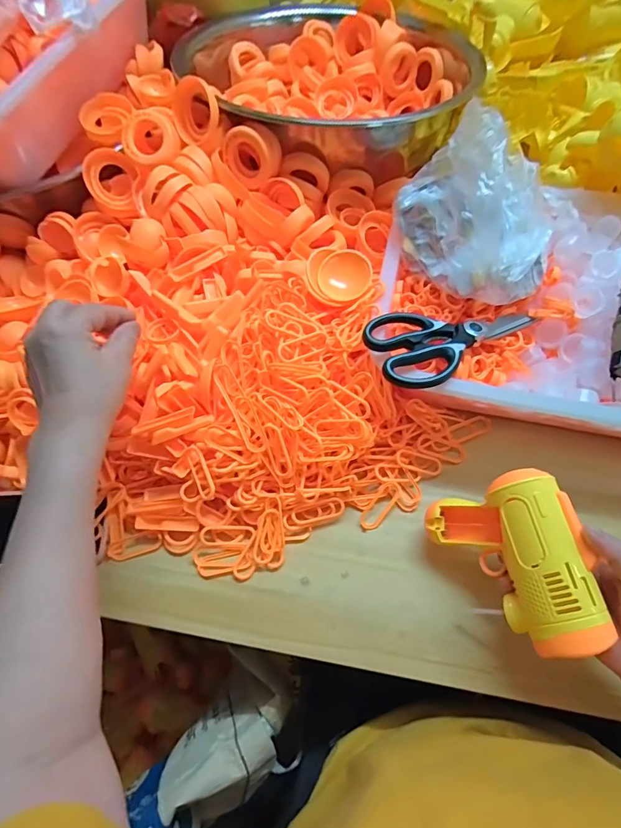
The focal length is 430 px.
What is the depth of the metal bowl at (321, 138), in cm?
57.7
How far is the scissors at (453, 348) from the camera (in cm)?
41.3
